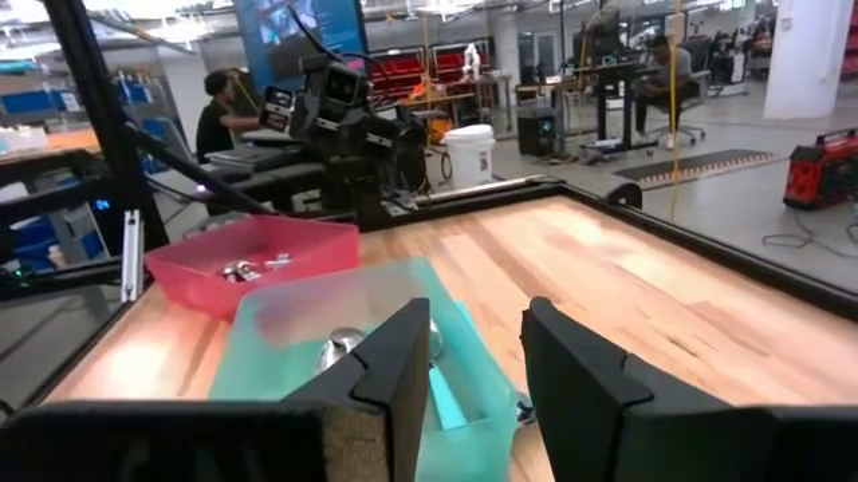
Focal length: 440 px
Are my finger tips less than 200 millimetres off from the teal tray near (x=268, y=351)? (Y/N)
N
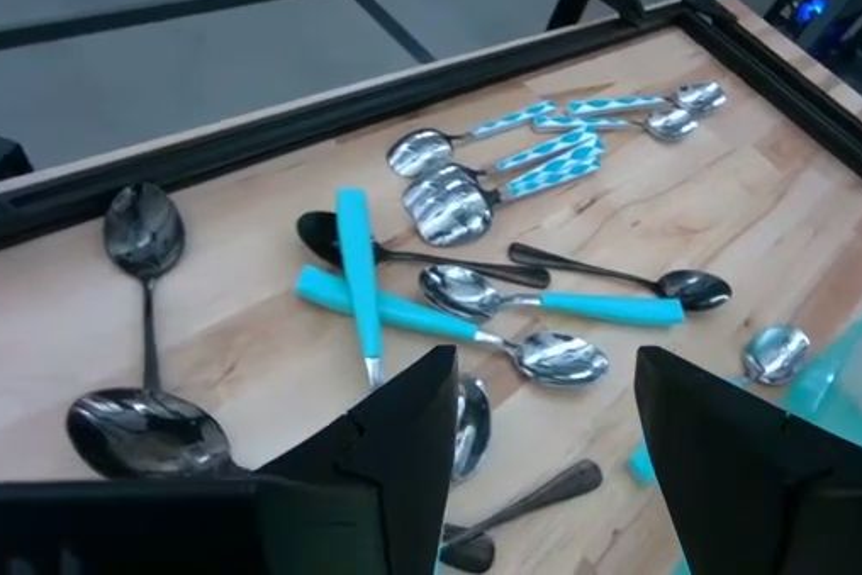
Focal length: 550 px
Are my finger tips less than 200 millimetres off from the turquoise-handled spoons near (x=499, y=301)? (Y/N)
N
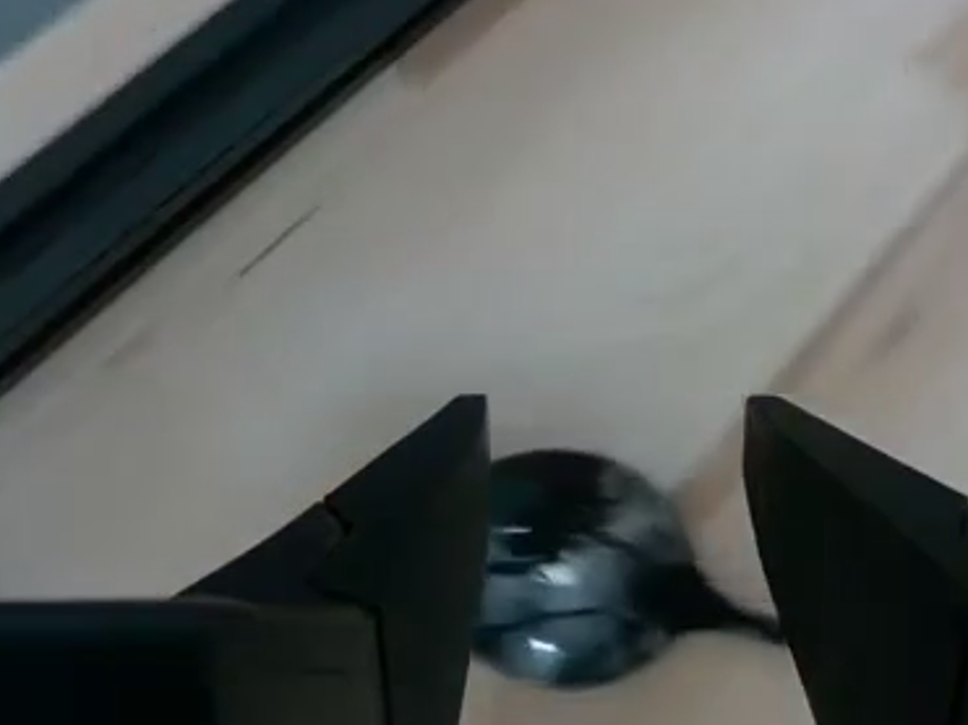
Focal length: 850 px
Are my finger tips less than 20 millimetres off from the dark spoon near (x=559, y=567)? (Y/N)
N
